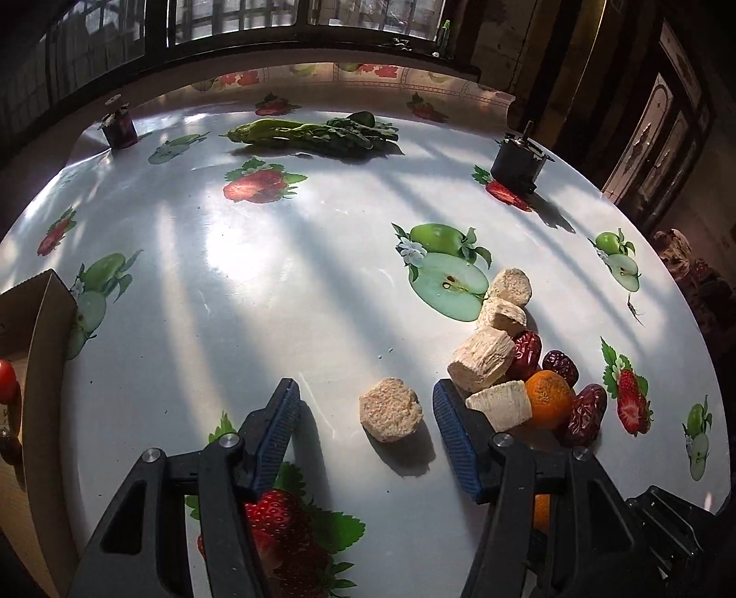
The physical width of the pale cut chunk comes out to 2.6 centimeters.
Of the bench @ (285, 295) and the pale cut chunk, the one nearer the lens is the pale cut chunk.
